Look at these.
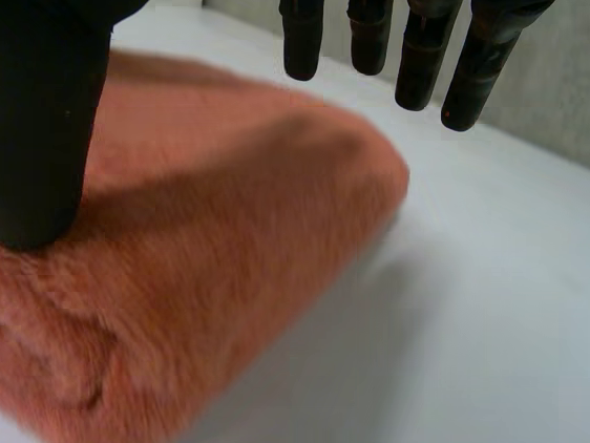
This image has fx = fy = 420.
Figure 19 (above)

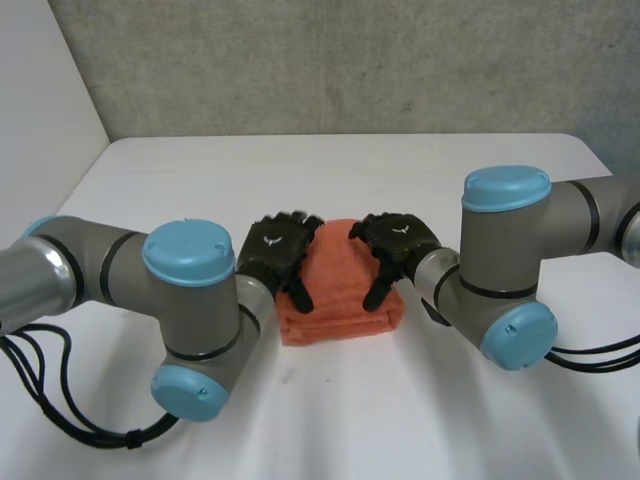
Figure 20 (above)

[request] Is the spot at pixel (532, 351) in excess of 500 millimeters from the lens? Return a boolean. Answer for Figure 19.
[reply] False
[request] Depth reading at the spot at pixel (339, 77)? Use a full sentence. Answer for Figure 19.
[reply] Relative to the camera, the spot at pixel (339, 77) sits at a depth of 606 millimeters.
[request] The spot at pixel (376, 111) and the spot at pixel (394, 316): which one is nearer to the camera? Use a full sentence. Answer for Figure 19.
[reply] In the depth comparison of the spot at pixel (376, 111) and the spot at pixel (394, 316), the closer one is the spot at pixel (394, 316).
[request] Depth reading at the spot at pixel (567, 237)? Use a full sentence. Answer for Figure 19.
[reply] The spot at pixel (567, 237) appears at a camera distance of 354 millimeters.
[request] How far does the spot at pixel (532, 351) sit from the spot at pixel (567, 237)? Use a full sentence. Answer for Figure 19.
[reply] The spot at pixel (567, 237) and the spot at pixel (532, 351) sit about 156 millimeters from each other.
